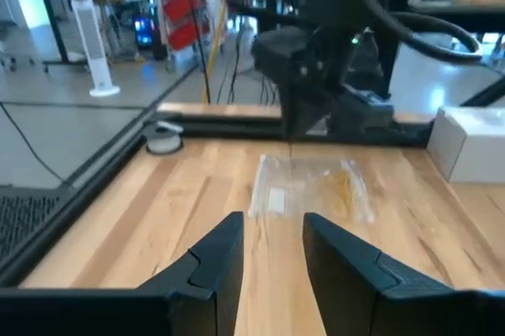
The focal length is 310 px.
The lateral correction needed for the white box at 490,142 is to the right.
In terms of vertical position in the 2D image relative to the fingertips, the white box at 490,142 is further up.
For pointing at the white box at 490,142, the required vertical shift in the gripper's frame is down.
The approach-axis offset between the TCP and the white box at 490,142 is 0.31 metres.
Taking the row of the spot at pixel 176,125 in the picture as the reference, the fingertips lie below it.
